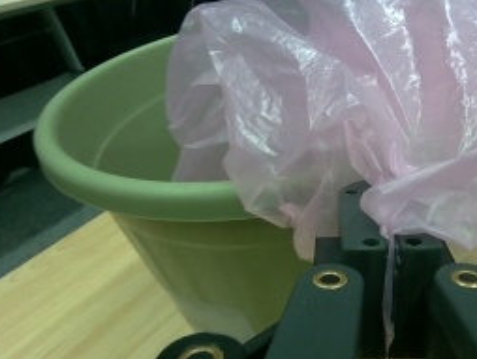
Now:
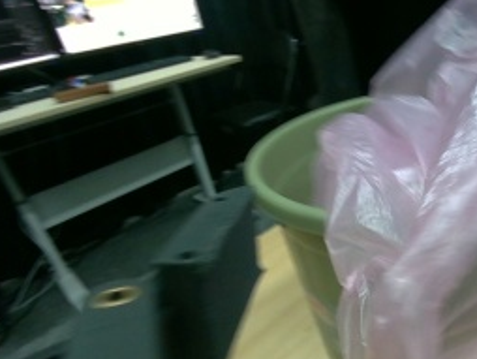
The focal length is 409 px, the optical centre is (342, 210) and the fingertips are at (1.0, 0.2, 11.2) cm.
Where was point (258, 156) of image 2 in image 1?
[56, 106]
